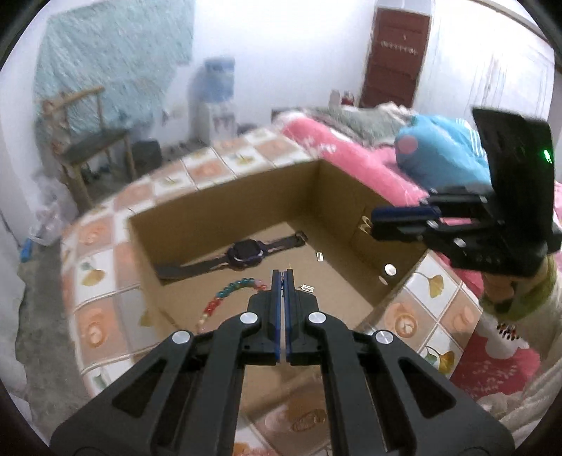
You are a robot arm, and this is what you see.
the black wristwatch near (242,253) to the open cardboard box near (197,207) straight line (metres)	0.09
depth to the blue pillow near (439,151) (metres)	0.45
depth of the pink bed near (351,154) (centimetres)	56
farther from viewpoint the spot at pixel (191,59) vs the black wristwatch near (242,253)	spot at pixel (191,59)
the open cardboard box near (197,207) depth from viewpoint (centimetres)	25
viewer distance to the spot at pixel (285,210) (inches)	14
